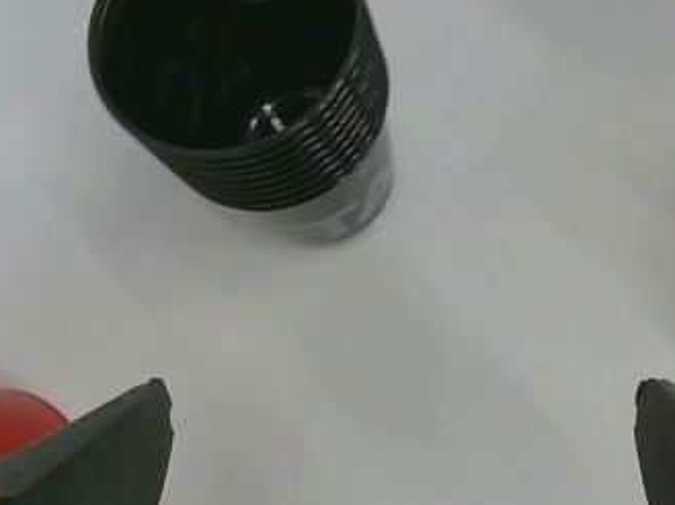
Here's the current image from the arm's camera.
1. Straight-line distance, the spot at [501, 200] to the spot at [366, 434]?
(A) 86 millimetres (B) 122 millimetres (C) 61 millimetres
(B) 122 millimetres
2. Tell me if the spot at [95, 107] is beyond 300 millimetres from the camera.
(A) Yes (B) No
(A) Yes
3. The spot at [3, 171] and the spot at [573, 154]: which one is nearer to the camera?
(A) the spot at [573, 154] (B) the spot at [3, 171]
(A) the spot at [573, 154]
